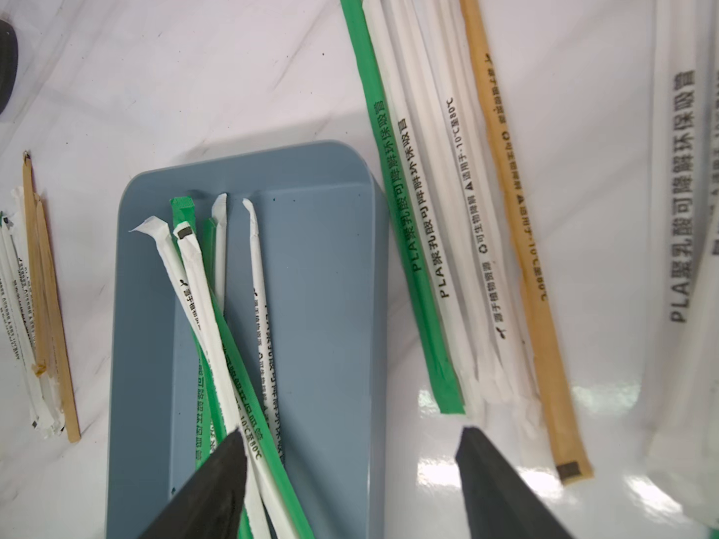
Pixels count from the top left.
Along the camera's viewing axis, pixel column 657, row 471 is 13.2 cm out.
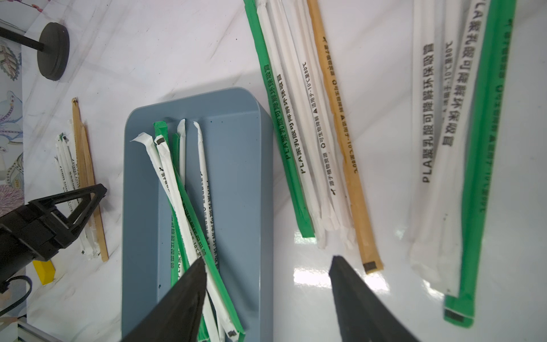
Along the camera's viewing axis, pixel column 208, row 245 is 21.1 cm out.
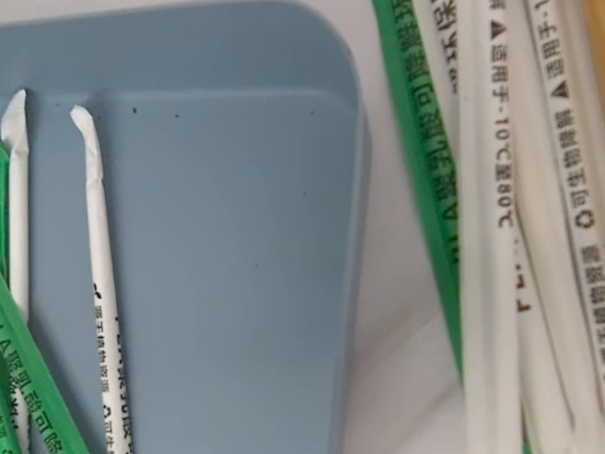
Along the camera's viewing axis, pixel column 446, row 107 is 17.5 cm out.
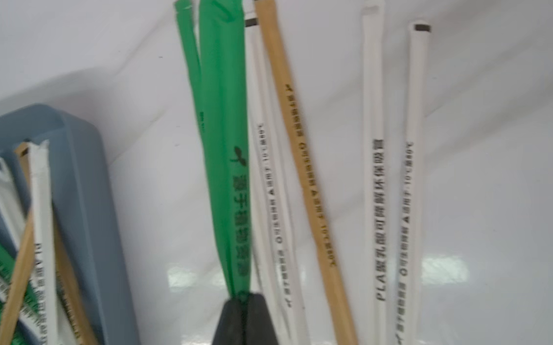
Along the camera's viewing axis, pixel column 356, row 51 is 21.3 cm out.
